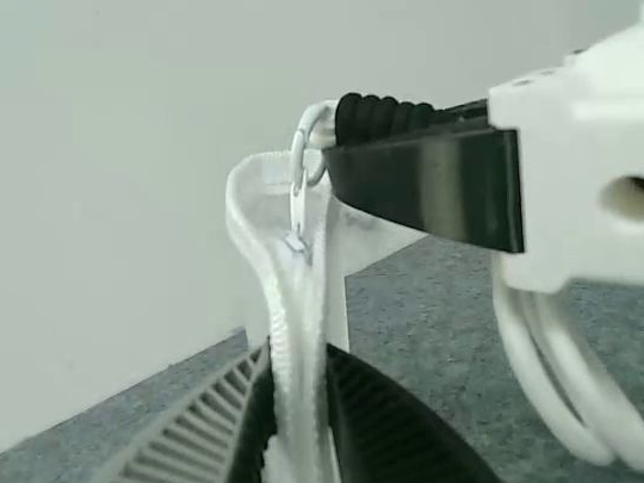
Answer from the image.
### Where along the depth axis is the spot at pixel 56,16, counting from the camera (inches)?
Approximately 17.7 in.

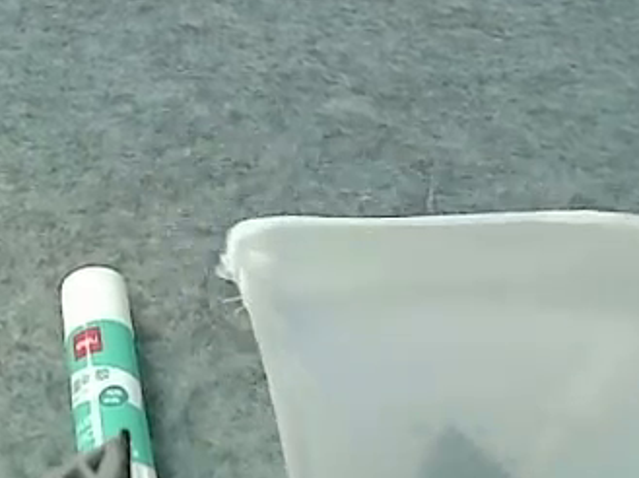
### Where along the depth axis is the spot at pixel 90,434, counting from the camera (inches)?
Approximately 9.2 in.

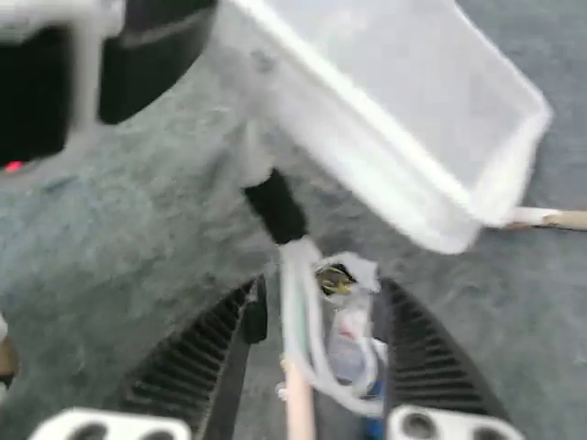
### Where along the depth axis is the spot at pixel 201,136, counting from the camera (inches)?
Approximately 9.7 in.

